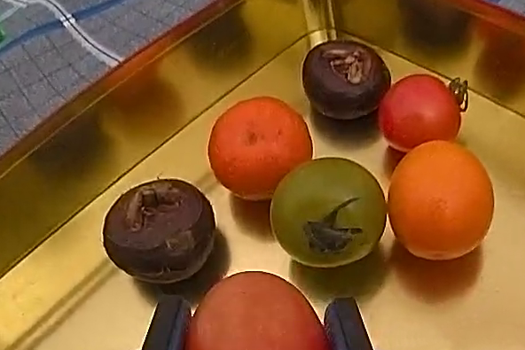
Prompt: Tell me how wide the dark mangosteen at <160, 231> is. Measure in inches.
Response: 1.6 in

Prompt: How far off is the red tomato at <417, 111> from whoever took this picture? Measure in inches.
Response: 7.6 in

